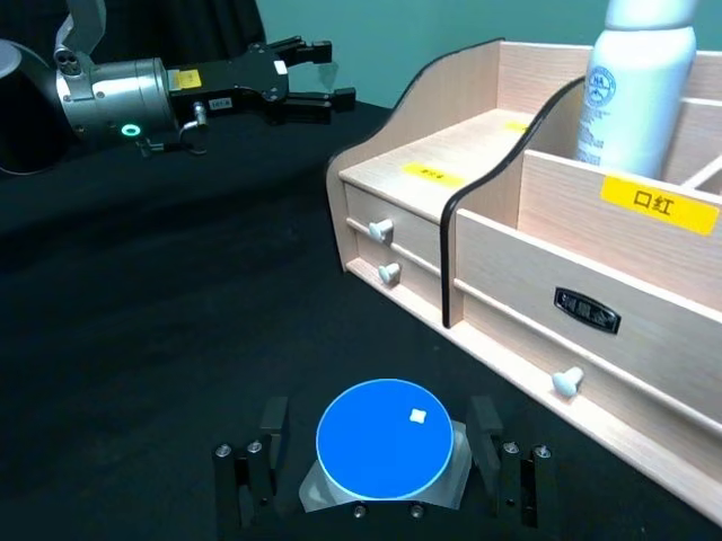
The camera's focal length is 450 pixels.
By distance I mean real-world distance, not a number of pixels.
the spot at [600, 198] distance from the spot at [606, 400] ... 4.0 inches
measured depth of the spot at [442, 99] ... 13.7 inches
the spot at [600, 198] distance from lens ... 9.0 inches
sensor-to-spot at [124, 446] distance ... 9.9 inches
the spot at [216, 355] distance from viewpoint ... 11.9 inches
